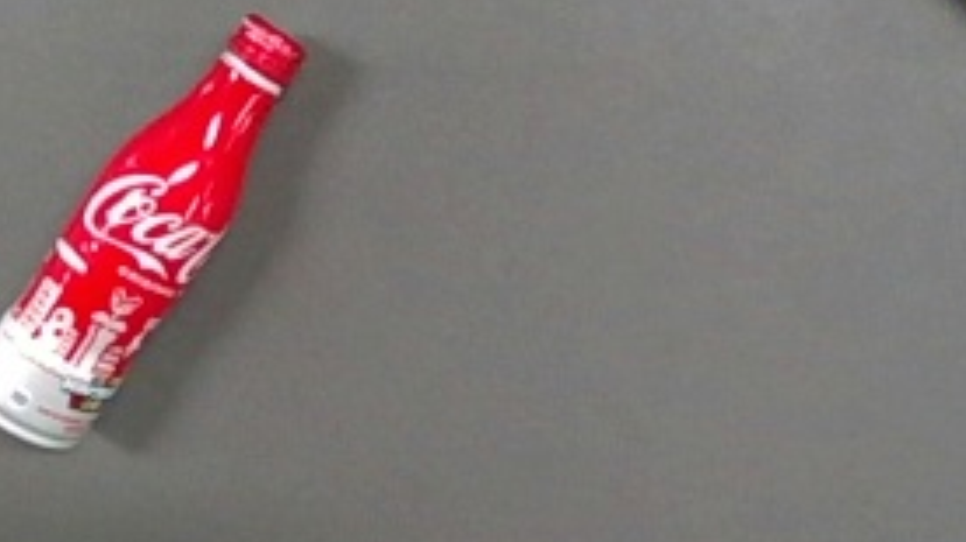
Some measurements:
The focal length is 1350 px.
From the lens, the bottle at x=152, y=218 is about 0.508m away.
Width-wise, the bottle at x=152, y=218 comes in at 0.048m.
